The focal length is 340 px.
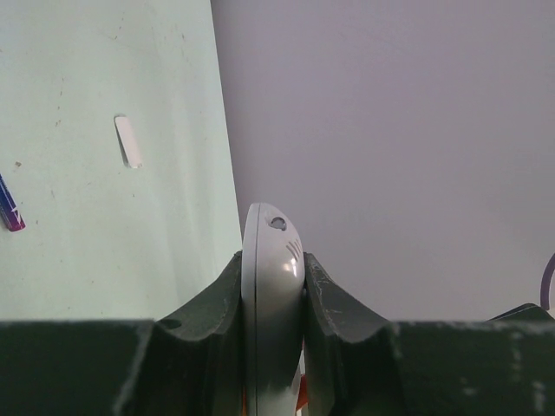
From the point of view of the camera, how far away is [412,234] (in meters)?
0.786

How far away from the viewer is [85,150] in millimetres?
330

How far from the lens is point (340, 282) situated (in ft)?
2.752

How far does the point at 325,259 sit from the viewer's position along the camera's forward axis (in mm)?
836

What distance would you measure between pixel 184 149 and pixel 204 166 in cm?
7.7

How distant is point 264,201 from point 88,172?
0.532 meters

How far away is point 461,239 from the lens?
2.515ft

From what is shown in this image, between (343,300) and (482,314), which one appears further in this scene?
(482,314)

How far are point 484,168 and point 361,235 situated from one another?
30.3cm

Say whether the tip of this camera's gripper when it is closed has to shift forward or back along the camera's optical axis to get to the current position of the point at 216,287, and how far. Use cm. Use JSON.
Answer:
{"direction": "back", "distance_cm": 4.6}

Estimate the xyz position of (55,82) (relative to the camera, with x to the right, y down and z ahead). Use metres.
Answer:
(-0.202, -0.115, 0.301)

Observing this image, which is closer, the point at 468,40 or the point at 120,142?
the point at 120,142

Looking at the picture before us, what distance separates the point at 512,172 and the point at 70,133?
0.806 meters

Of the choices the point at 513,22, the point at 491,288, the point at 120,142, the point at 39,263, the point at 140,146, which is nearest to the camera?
the point at 39,263

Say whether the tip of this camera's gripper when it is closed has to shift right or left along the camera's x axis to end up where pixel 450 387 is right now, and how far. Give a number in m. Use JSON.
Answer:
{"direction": "right", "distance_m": 0.017}

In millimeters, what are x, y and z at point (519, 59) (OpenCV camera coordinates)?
(488, -309, 684)

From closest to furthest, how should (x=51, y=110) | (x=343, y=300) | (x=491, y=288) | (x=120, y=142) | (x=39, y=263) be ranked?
(x=343, y=300) < (x=39, y=263) < (x=51, y=110) < (x=120, y=142) < (x=491, y=288)

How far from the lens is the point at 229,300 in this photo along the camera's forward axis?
0.093 meters

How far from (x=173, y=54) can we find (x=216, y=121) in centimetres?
18.0

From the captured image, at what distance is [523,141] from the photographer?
27.82 inches

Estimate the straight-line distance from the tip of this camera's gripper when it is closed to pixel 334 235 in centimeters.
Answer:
68.7

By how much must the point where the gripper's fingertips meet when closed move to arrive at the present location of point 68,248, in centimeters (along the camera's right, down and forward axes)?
(-18.8, 1.6, 15.1)

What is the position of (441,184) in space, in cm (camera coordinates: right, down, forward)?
(36.1, -5.9, 75.5)

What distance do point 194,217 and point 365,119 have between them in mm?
450

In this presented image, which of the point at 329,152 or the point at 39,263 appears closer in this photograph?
the point at 39,263

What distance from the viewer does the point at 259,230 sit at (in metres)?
0.108

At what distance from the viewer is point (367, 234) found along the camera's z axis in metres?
0.807
